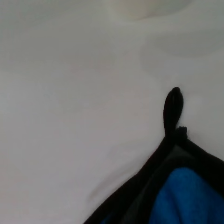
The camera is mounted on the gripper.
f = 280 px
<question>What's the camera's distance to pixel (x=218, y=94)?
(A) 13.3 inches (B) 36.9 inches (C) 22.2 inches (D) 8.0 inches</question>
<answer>D</answer>
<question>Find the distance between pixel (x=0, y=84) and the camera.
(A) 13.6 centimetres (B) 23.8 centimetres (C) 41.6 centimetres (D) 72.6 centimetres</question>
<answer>B</answer>
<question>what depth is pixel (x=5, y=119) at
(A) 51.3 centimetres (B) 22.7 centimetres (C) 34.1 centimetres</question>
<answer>B</answer>
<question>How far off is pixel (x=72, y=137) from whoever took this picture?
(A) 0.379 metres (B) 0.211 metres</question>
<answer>B</answer>
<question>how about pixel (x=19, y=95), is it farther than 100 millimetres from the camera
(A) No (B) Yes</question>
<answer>B</answer>
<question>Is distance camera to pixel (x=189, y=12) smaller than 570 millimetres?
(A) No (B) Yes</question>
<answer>B</answer>
